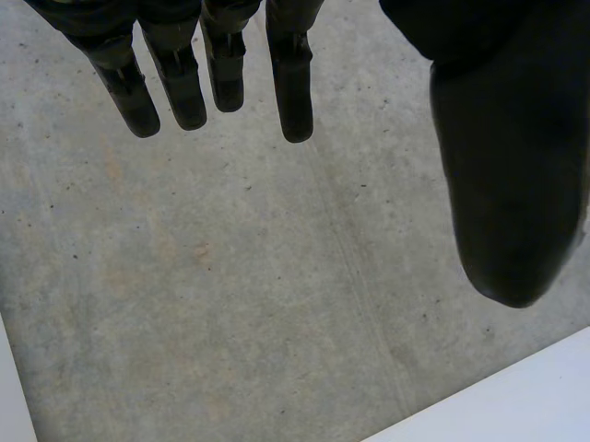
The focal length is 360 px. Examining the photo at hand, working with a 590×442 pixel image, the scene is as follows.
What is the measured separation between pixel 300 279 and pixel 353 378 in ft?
0.664

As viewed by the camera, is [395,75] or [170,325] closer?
[170,325]

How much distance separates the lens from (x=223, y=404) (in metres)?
0.606

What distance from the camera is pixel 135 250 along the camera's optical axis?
0.615 meters

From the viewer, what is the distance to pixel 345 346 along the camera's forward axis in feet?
2.137

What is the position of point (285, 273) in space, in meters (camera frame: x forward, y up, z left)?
(0.651, -0.088, 0.019)

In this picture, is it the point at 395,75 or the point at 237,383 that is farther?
the point at 395,75

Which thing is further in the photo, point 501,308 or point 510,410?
point 501,308

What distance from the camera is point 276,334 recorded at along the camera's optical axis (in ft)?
2.081

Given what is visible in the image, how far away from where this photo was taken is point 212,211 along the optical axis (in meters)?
0.643

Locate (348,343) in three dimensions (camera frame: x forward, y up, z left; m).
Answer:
(0.653, -0.217, -0.094)

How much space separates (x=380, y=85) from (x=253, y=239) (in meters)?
0.406

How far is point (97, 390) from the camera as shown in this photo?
1.899 feet

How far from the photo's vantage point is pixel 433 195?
0.720 metres

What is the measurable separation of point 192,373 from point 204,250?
20.7 cm

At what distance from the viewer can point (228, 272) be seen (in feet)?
2.082

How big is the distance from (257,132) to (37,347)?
51.4 cm

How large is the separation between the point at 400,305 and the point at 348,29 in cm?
56.3

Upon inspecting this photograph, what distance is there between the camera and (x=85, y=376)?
57.9 centimetres

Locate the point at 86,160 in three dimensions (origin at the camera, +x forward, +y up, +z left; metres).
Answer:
(0.620, 0.110, 0.362)

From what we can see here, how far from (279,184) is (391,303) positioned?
0.999 ft
